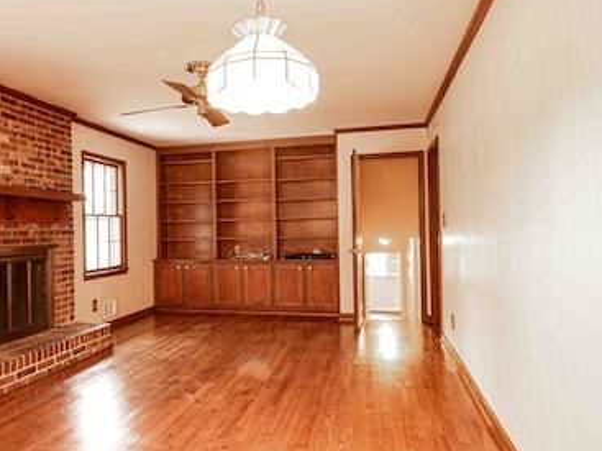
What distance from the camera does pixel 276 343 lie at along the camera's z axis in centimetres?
512

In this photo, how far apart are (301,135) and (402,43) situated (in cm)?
328

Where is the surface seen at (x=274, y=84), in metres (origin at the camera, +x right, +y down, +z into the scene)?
(-0.09, -0.48, 1.66)

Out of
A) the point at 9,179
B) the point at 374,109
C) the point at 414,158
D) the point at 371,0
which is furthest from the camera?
the point at 414,158

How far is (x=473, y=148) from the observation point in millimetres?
3423

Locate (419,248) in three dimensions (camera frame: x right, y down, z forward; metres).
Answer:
(1.49, 0.30, 6.41)

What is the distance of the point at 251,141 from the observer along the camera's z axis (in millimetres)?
6929

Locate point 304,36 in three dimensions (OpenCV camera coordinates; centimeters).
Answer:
(1, -126, 329)

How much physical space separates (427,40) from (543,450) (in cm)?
259

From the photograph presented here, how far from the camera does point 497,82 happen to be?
2.72 meters

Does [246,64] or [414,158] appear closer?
[246,64]

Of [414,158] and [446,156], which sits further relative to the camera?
[414,158]

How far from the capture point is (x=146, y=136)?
647 centimetres

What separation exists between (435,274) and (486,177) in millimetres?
2945

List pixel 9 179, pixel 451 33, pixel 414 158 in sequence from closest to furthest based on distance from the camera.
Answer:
pixel 451 33, pixel 9 179, pixel 414 158

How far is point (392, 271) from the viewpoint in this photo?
7.97m

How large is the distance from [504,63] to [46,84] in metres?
3.64

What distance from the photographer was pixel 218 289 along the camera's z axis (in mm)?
6805

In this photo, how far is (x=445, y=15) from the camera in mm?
3070

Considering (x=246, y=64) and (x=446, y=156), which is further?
(x=446, y=156)

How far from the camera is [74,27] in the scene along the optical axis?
2.99m

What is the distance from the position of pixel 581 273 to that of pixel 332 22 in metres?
2.12

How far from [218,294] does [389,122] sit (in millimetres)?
3237
